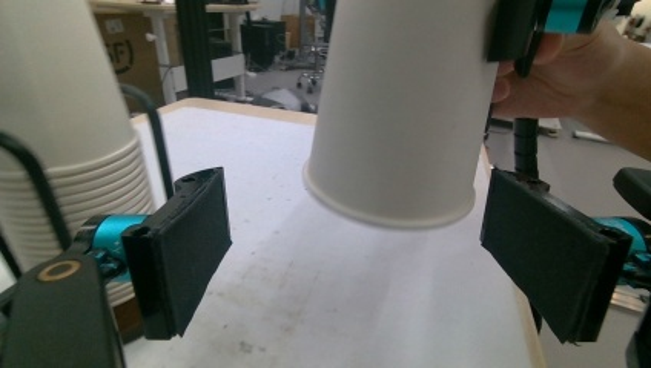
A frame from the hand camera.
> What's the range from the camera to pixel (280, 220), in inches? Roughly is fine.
12 in
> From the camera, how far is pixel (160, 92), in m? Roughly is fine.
2.45 m
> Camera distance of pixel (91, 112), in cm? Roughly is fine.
16 cm
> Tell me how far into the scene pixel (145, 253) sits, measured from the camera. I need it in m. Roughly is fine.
0.06 m
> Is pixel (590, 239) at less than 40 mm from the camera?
no
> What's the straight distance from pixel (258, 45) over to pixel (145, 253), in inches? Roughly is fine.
160 in
